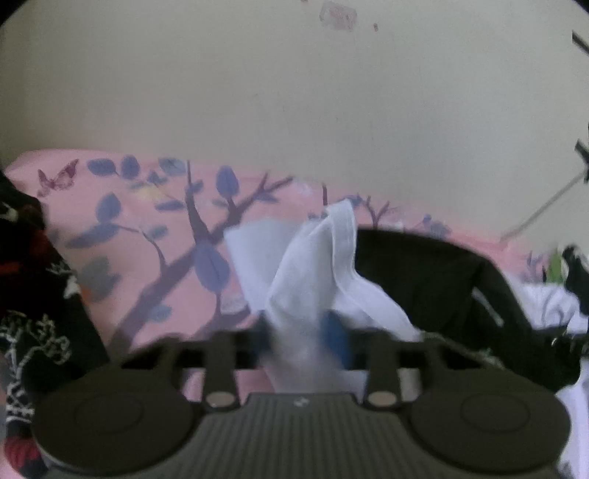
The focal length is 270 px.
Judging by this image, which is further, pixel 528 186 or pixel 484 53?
pixel 528 186

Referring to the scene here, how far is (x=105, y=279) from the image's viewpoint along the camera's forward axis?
0.17m

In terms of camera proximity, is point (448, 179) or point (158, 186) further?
point (448, 179)

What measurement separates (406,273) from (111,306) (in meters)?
0.22

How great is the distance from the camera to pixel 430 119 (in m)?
0.28

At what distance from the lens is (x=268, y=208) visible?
301 millimetres

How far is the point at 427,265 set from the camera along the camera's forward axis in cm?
20.7

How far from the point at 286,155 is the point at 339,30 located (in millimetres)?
164

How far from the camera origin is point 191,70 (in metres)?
0.24

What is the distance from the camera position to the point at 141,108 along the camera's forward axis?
0.855 feet

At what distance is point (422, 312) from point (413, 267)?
40mm

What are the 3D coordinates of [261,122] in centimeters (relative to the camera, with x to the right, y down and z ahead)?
(-4.5, -14.8, 28.8)

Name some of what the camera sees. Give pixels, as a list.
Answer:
- white cloth (313, 265)

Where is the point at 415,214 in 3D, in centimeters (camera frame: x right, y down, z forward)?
(16.3, -5.3, 36.2)

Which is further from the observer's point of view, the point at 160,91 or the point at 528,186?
the point at 528,186

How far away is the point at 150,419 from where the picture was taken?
0.150 ft

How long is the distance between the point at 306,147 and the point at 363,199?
10.0cm

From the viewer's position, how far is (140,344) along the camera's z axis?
0.14 metres
